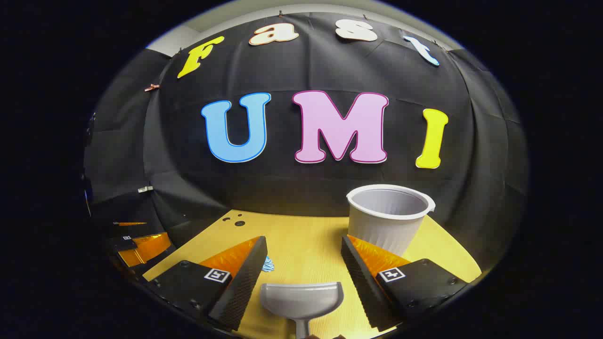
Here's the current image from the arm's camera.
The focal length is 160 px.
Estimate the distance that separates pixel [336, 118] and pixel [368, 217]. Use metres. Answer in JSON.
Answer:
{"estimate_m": 0.412}
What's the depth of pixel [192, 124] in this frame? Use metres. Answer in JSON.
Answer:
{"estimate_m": 0.519}
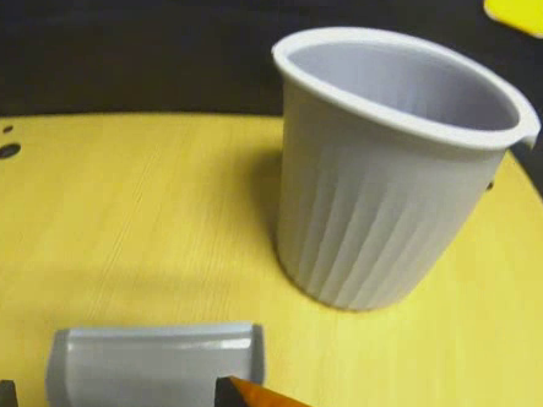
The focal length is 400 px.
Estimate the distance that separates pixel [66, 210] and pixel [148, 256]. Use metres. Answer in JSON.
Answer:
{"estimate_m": 0.155}
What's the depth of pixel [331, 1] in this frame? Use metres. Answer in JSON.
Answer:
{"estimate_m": 0.525}
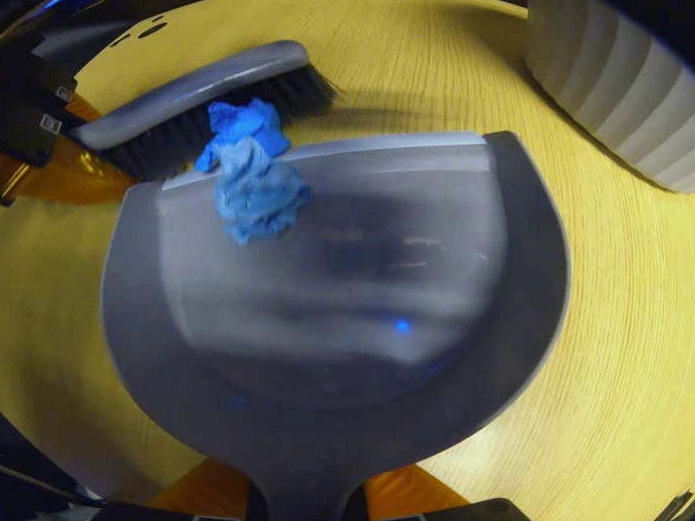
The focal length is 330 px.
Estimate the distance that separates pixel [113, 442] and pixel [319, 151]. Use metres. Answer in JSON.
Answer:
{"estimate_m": 0.234}
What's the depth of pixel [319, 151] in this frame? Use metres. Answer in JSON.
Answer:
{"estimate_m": 0.147}
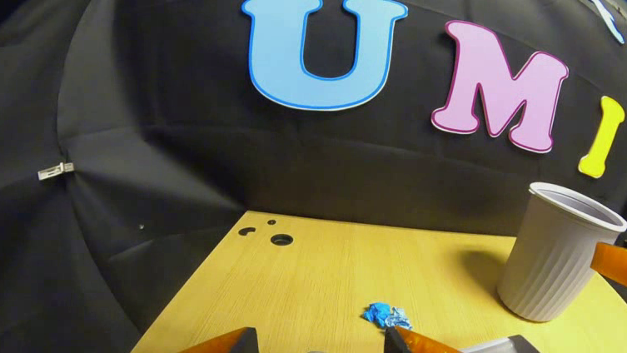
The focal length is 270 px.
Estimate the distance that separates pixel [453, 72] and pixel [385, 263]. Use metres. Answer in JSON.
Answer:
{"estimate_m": 0.505}
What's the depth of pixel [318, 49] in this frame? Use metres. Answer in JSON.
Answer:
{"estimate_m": 0.508}
